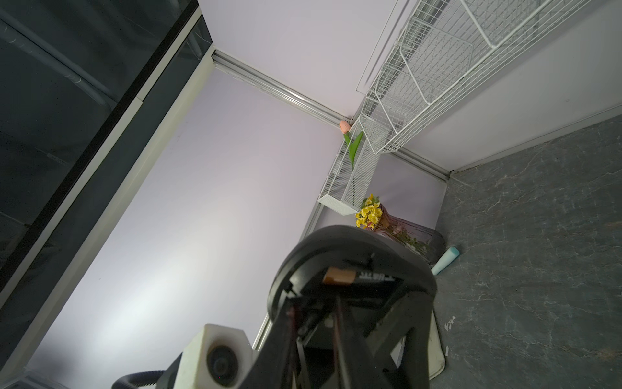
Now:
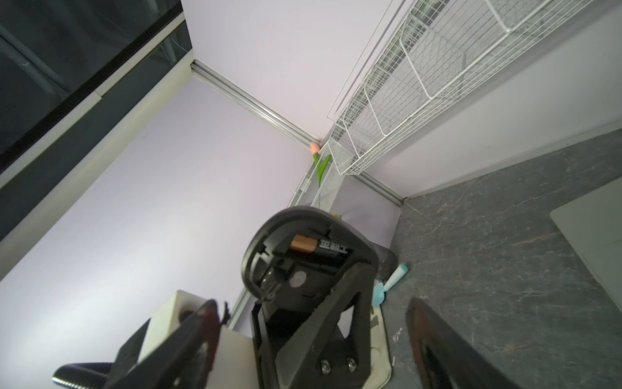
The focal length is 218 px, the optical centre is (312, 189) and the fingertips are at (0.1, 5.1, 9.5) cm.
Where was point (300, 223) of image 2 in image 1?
[333, 255]
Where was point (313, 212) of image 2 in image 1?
[348, 240]
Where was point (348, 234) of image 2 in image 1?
[394, 260]
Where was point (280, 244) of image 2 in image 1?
[309, 282]
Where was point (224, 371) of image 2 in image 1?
out of view
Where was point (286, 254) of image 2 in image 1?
[318, 290]
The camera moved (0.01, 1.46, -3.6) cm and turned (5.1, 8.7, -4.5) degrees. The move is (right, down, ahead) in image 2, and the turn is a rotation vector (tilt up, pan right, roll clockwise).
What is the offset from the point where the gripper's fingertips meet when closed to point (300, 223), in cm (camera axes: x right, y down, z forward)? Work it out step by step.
In image 1: (333, 255)
Lens distortion: small
Without the rotation = (333, 255) rotated by (-5.1, -8.7, 4.5) degrees = (294, 277)
Shift in y = 277 - 223 = 54 px
Pixels from centre = 277 - 189 = 88 px
Depth = (focal length * move down - pixels from centre * move ahead) / shift = (218 * 1.46 - 88 * (-3.6)) / 54 = (318.28 - (-316.8)) / 54 = 635.08 / 54 = 11.8 cm
Right of the camera = (x - centre x) * depth / focal length = (300 - 312) * 11.8 / 218 = -0.6 cm
Down from the camera = (y - centre y) * depth / focal length = (223 - 189) * 11.8 / 218 = 1.8 cm
From the fingertips = (right, down, depth) - fingertips = (-0.6, 1.8, 11.8) - (0.1, 5.1, 9.5) = (-0.7, -3.3, 2.3) cm
Between the fingers? no
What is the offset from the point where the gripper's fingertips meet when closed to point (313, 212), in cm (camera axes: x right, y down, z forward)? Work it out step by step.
In image 1: (348, 240)
Lens distortion: small
Without the rotation = (348, 240) rotated by (-5.1, -8.7, 4.5) degrees = (310, 262)
Shift in y = 262 - 212 = 50 px
Pixels from centre = 262 - 189 = 73 px
Depth = (focal length * move down - pixels from centre * move ahead) / shift = (218 * 1.46 - 73 * (-3.6)) / 50 = (318.28 - (-262.8)) / 50 = 581.08 / 50 = 11.6 cm
Right of the camera = (x - centre x) * depth / focal length = (313 - 312) * 11.6 / 218 = 0.1 cm
Down from the camera = (y - centre y) * depth / focal length = (212 - 189) * 11.6 / 218 = 1.2 cm
From the fingertips = (right, down, depth) - fingertips = (0.1, 1.2, 11.6) - (0.1, 5.1, 9.5) = (0.0, -3.9, 2.1) cm
Between the fingers? no
